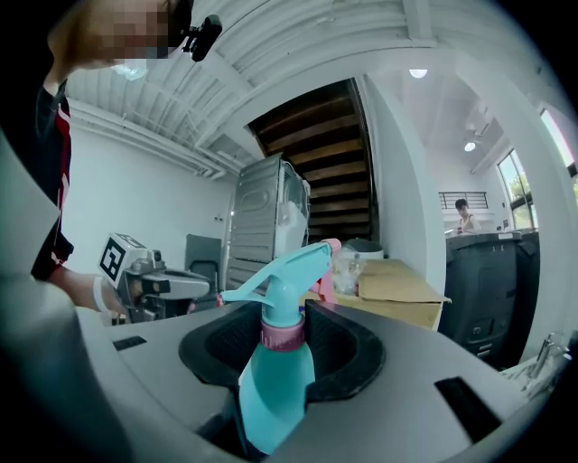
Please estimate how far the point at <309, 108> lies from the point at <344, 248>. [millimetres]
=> approx. 1523 millimetres
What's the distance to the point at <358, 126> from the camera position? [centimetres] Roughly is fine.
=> approx. 116 centimetres
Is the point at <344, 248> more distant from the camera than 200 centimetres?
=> no
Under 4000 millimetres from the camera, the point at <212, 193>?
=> yes
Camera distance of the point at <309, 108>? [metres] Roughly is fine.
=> approx. 1.18 metres
